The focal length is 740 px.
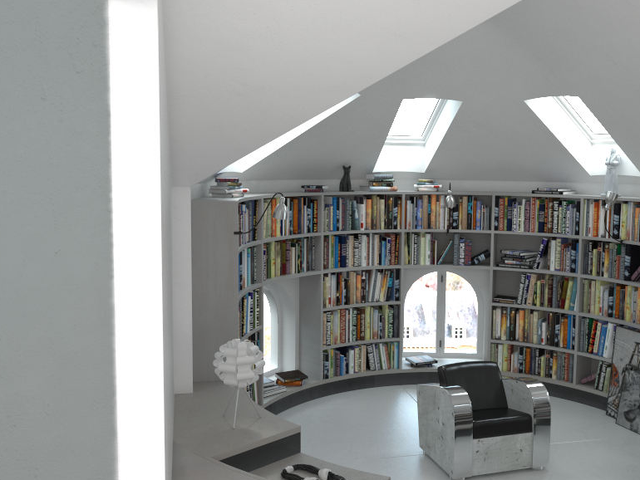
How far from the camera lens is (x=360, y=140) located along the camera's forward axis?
7.06m

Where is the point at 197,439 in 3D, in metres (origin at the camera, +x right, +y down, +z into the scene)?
(-0.73, 1.19, 4.45)

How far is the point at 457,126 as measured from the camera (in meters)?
7.04

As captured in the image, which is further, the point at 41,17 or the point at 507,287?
the point at 507,287

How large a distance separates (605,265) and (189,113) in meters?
4.54

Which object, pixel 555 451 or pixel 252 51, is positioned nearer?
pixel 252 51

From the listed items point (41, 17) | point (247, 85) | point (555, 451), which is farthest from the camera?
point (555, 451)

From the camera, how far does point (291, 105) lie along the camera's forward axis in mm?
4118

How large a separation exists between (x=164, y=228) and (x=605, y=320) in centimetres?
520

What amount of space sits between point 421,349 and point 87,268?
31.8 m

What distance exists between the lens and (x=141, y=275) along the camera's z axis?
8.58ft

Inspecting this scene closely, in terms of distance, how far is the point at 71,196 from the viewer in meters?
2.55

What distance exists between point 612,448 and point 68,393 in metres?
4.90

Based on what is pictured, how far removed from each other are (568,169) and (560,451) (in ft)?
9.17

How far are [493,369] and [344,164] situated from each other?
2592 mm

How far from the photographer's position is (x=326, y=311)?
7399mm

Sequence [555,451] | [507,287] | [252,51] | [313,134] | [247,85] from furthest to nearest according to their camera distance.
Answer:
[507,287], [313,134], [555,451], [247,85], [252,51]

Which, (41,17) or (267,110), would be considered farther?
(267,110)

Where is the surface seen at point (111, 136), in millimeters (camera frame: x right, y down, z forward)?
(-707, -353, 2548)

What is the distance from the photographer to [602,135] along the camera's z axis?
22.9 ft

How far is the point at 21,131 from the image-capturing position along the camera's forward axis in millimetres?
2497

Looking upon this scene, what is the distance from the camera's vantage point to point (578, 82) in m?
5.78

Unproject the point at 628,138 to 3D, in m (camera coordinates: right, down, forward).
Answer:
(2.65, -0.87, 6.18)
